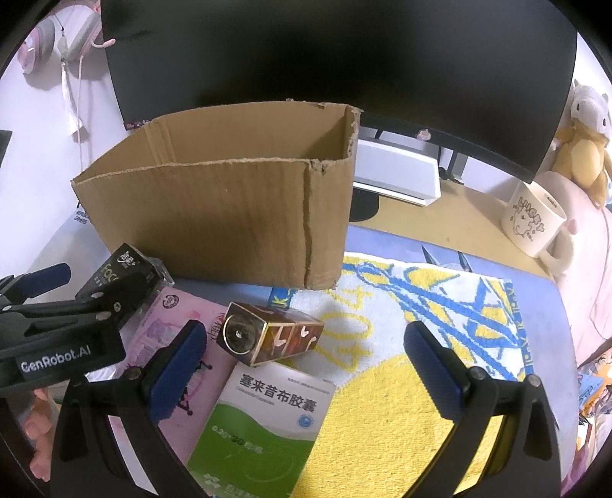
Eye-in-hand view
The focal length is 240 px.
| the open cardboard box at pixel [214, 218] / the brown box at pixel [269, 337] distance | 0.073 metres. |
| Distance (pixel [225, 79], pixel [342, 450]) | 0.350 metres. |
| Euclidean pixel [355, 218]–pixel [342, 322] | 0.125 metres. |
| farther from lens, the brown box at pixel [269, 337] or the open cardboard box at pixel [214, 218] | The open cardboard box. |
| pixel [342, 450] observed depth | 0.105 metres. |
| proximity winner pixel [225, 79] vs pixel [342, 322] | Pixel [342, 322]. |
